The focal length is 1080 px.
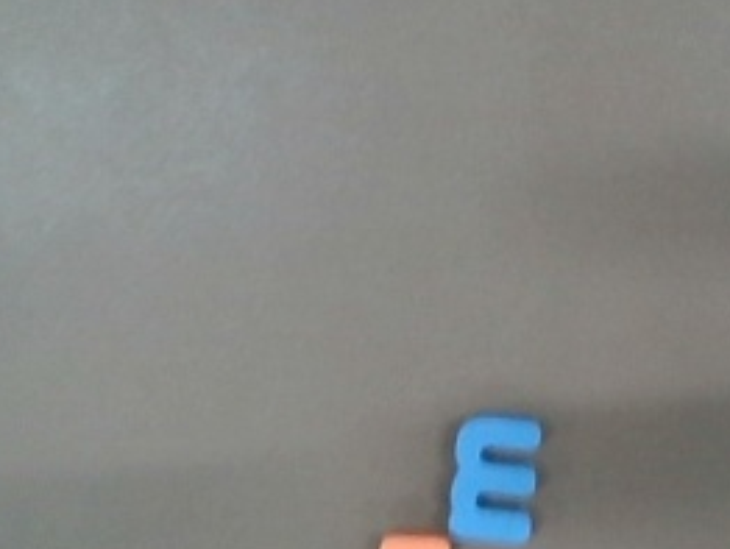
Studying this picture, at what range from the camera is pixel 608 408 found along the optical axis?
1.035ft

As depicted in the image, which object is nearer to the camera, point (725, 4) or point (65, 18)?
point (725, 4)

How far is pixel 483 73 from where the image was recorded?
0.308m

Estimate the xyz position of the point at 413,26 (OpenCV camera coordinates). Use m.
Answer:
(0.015, -0.071, 0.309)

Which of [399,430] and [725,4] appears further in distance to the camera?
[399,430]

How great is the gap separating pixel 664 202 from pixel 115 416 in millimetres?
174

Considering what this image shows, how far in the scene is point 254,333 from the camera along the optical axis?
0.325m

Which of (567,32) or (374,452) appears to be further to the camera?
(374,452)

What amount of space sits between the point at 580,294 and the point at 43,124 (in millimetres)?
163

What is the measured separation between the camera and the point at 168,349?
32.9 cm

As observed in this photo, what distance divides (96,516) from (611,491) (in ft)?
0.508

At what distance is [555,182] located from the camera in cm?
31.0

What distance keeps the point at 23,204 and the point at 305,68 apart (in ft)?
0.300

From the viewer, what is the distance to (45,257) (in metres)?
0.330

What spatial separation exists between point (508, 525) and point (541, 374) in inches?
1.79

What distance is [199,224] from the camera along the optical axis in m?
0.323

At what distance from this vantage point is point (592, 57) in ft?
0.998

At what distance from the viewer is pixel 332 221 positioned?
31.9 centimetres

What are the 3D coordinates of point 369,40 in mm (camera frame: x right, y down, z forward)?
(2, -67, 311)

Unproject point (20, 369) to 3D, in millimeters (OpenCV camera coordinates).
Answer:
(-100, 28, 335)

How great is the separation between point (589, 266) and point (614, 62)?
0.194 feet
